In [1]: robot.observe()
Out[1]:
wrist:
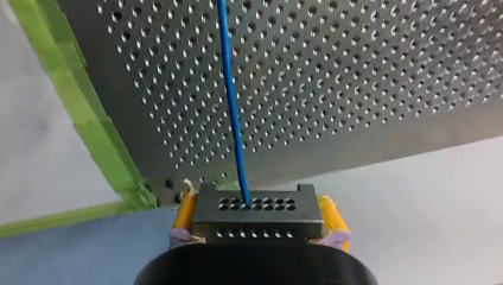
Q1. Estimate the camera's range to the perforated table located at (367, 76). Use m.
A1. 0.392 m

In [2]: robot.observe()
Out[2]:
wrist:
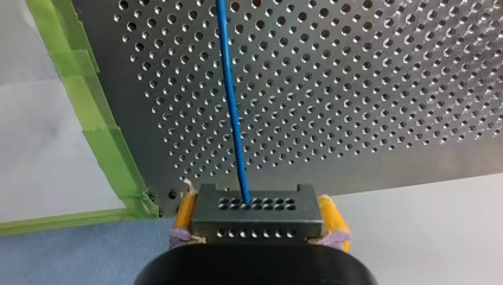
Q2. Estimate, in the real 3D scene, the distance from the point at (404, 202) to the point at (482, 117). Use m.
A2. 0.168 m

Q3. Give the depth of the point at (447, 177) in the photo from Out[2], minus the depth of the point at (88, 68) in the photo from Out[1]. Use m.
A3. 0.092 m

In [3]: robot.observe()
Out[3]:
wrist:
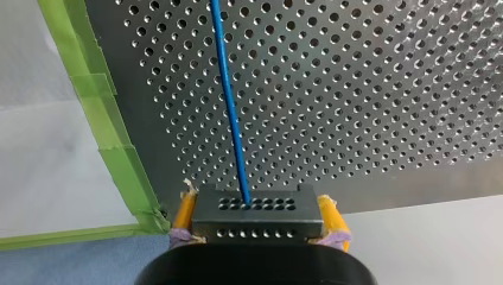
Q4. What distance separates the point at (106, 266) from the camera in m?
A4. 0.622 m

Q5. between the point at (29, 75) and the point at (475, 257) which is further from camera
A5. the point at (475, 257)

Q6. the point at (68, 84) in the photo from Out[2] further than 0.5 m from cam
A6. no

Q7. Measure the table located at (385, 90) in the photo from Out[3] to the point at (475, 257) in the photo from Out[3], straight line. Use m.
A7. 0.332 m

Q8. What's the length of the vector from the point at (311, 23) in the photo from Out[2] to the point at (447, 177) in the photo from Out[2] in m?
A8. 0.271 m

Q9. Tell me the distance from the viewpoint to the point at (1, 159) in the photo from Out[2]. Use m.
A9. 0.442 m

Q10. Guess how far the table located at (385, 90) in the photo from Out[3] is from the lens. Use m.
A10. 0.372 m

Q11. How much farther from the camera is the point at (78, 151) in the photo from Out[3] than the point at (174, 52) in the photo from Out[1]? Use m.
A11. 0.068 m

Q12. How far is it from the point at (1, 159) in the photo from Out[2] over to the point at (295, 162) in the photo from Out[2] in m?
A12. 0.363 m

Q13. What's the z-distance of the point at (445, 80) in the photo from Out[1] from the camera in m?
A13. 0.403 m

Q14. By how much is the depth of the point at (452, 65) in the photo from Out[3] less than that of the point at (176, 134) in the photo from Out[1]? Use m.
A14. 0.064 m

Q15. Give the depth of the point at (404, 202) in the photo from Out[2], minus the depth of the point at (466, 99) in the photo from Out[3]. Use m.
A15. 0.141 m

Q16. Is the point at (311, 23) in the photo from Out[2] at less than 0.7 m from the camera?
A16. yes

